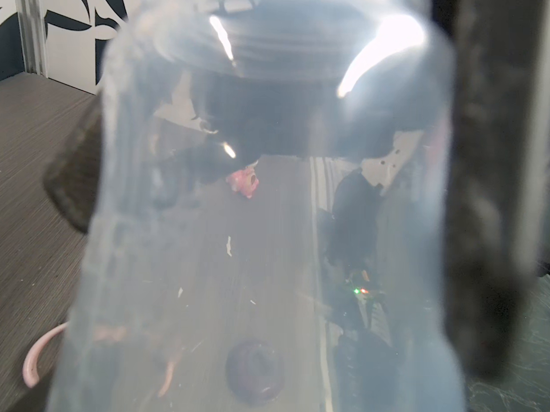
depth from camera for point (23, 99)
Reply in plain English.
That's 0.548 m.

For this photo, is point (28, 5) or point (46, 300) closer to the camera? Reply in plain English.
Point (46, 300) is nearer.

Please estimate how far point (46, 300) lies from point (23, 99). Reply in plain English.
Straight line: 0.473 m.

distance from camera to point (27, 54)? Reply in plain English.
Maybe 0.614 m.

